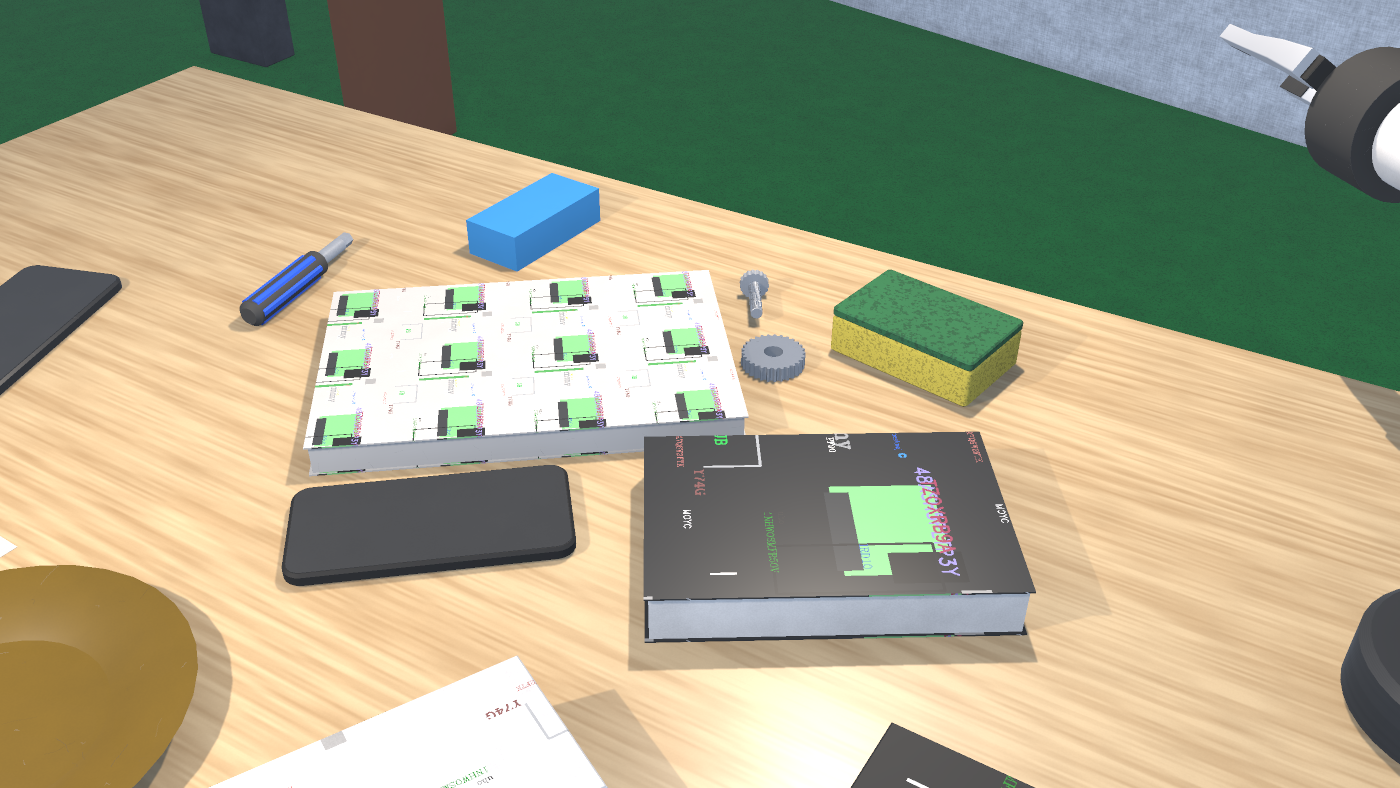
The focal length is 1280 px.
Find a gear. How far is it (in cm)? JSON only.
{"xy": [773, 358], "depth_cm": 77.9}
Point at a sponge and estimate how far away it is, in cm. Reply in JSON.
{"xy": [926, 336], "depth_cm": 75.9}
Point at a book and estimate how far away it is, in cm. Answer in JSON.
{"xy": [828, 538], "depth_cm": 61.8}
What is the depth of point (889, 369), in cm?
77.8
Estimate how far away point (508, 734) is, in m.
0.508
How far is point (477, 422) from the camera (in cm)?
70.7
